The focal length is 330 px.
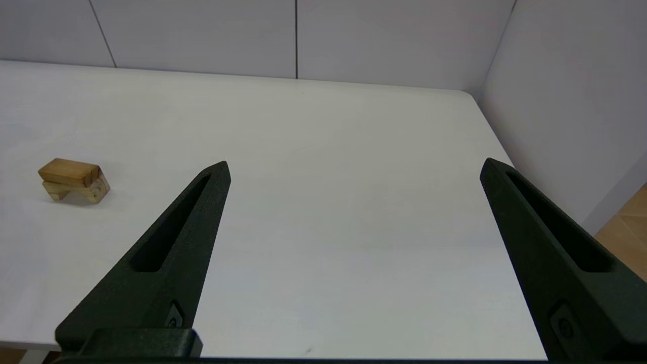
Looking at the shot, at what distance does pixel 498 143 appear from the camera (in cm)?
56.9

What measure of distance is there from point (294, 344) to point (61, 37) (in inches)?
31.48

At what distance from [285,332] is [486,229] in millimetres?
279

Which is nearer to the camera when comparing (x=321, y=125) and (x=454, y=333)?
(x=454, y=333)

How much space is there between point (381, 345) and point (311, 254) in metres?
0.120

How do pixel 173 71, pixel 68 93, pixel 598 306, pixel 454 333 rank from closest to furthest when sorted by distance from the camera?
pixel 598 306
pixel 454 333
pixel 68 93
pixel 173 71

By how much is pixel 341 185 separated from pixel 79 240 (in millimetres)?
324

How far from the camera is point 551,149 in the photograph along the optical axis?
0.486 metres

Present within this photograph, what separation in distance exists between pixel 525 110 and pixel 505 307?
0.377 meters

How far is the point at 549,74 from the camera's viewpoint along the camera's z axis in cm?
50.0

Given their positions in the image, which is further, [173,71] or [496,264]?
[173,71]

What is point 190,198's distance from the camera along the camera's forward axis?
100 millimetres

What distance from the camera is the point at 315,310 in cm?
32.0

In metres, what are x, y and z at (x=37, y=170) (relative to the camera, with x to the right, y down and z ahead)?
(-0.408, -0.020, 0.460)

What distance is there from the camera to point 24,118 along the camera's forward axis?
564 millimetres

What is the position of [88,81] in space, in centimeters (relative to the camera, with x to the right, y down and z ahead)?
(-49.7, -21.7, 68.1)

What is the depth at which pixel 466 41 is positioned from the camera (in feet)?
2.148

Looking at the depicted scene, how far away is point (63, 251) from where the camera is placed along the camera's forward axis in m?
0.359

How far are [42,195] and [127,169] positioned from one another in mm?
101

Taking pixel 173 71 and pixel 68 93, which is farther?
pixel 173 71

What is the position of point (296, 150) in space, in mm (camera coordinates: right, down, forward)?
(-43, -55, 525)

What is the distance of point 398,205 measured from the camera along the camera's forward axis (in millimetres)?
437

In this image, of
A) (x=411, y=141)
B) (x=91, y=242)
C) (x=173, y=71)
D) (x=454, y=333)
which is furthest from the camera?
(x=173, y=71)
